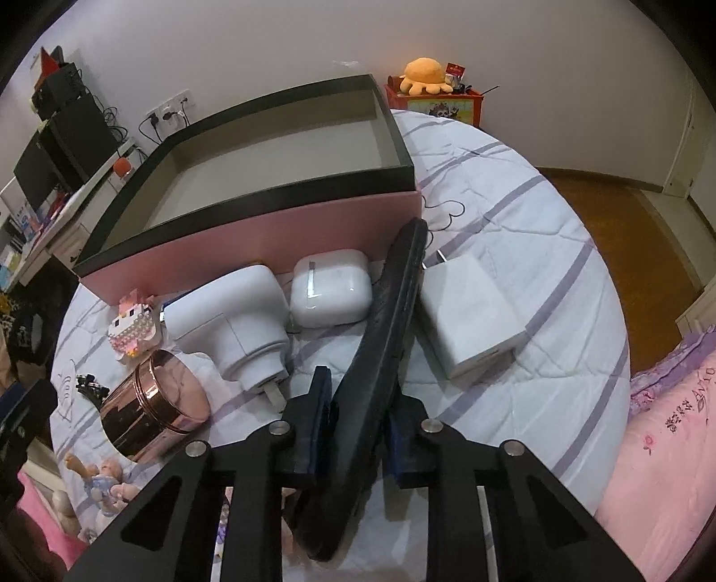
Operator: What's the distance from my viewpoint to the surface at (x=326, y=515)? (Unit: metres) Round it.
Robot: 0.07
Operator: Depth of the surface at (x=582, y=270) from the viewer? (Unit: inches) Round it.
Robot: 5
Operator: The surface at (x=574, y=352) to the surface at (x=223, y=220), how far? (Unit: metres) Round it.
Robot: 0.20
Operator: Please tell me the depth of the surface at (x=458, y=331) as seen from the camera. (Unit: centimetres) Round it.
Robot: 11
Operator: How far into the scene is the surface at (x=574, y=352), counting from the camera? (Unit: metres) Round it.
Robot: 0.11
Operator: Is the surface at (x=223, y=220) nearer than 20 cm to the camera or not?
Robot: yes
